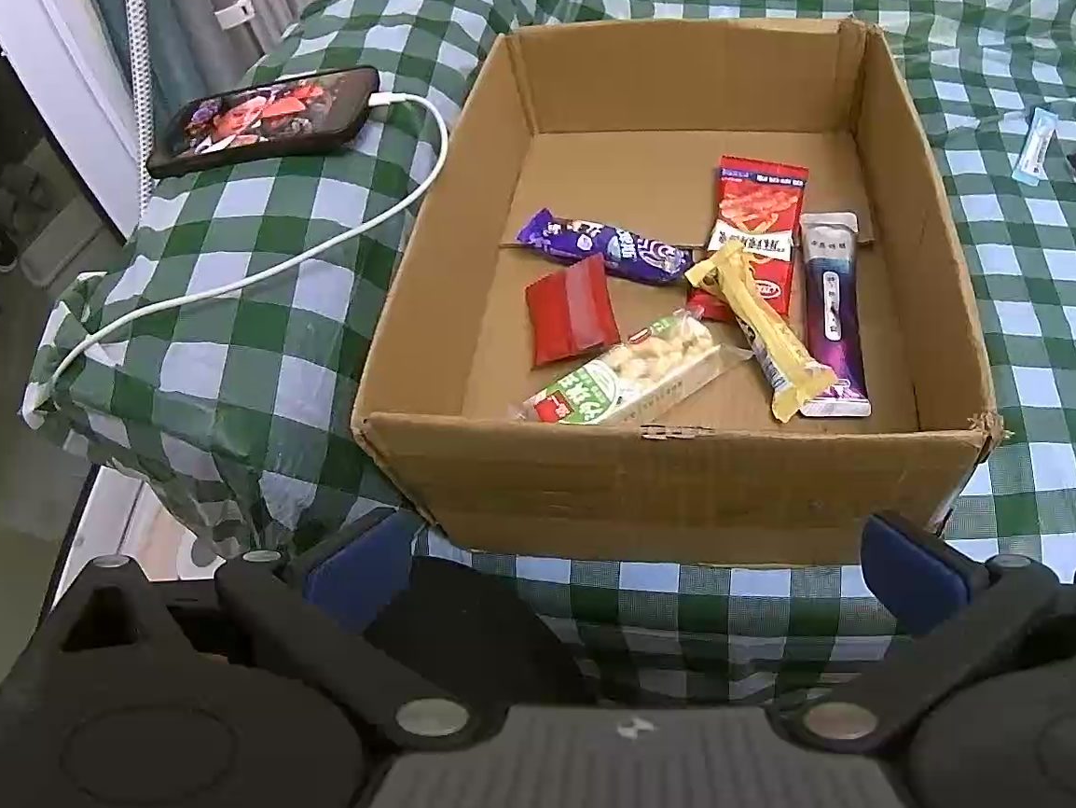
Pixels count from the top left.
The red packet vs the cardboard box seen at (675, 471): smaller in real life is the red packet.
For the red wafer pack seen at (756, 233) to get to the phone, it must be dragged across the image to the left.
Going from the purple stick pack seen at (834, 317) to the red wafer pack seen at (756, 233) in camera left/right, up/down and forward/back terms: 1 in to the left, 2 in up and 2 in forward.
The side of the image the phone must move toward to reach the yellow bar seen at (768, 336) is the right.
Along the image's vertical axis, the purple bar seen at (605, 249) is displaced from the nut bar seen at (633, 378) in this direction: up.
Considering only the image's vertical axis, the way the red wafer pack seen at (756, 233) lies from the cardboard box seen at (675, 471) is up.
In image terms, the vertical direction the nut bar seen at (633, 378) must move to reach the phone is up.
Given the location of the yellow bar seen at (768, 336), the move that brings the purple bar seen at (605, 249) there in camera terms is 4 in to the right, 2 in down and 3 in back.
